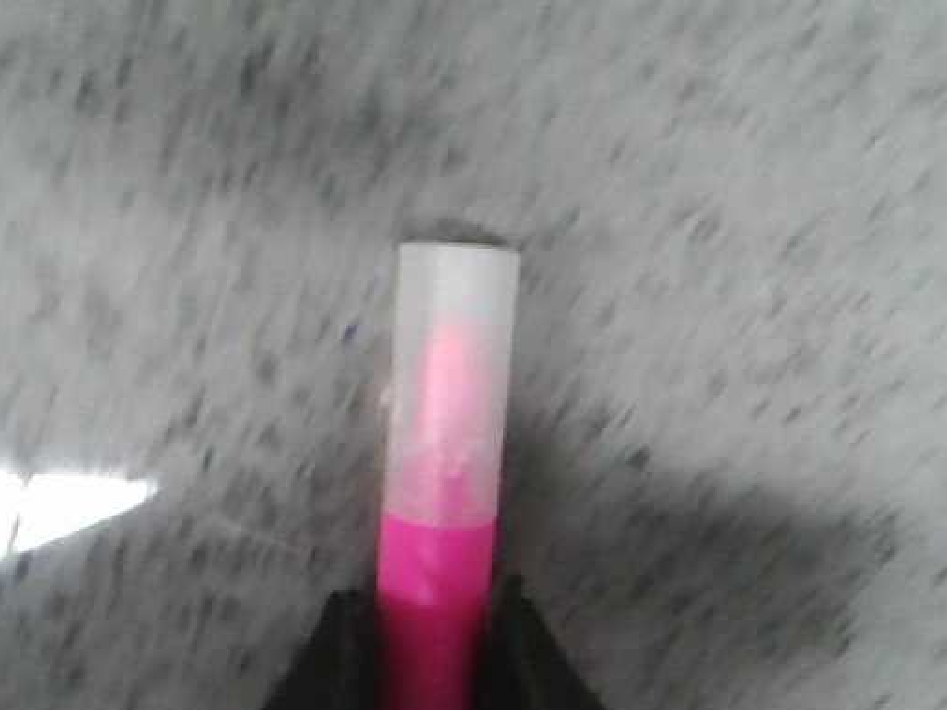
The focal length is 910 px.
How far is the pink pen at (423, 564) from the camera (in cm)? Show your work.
Real size: about 1.4 cm
Opposite edges: (378, 561), (490, 569)
Size in the image = sqrt((490 - 378)^2 + (569 - 561)^2) = 112 px
Depth = focal length * real size / size in the image = 910 * 1.4 / 112 = 11.4 cm
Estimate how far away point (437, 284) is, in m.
0.108
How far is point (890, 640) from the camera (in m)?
0.143
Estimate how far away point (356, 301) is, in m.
0.122
